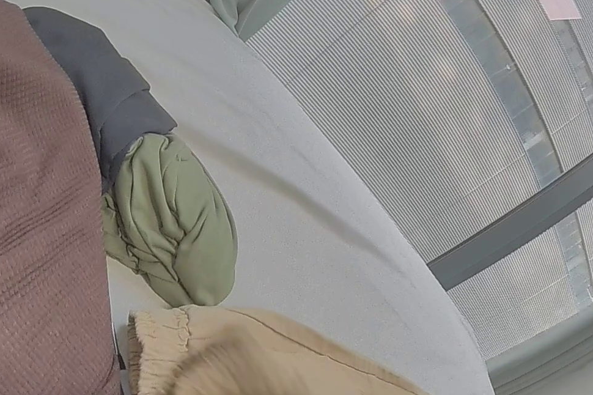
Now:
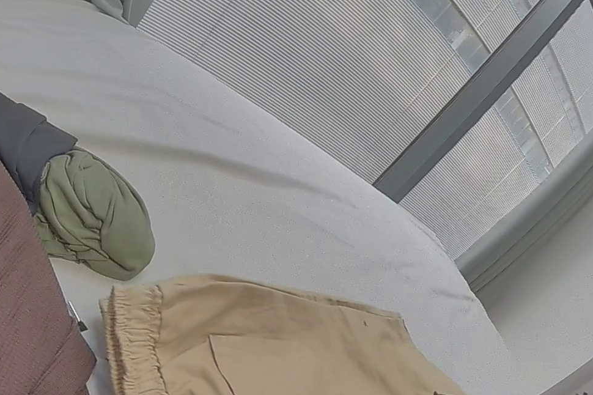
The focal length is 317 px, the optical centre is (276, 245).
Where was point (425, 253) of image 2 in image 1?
[465, 351]
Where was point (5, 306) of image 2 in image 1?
[25, 317]
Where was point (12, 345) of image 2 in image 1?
[19, 384]
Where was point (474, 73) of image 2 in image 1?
[547, 184]
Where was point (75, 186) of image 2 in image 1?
[166, 178]
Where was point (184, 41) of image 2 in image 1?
[286, 70]
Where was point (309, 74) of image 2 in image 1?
[396, 138]
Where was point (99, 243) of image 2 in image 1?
[172, 259]
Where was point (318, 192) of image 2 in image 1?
[386, 262]
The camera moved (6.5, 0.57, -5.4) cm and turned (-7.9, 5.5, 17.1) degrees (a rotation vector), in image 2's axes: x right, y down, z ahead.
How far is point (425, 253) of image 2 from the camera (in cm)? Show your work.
In image 1: (465, 351)
Lens distortion: too large to triangulate
Estimated depth ≈ 108.5 cm
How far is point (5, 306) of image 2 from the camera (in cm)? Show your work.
In image 1: (25, 317)
Lens distortion: too large to triangulate
Estimated depth ≈ 14.6 cm
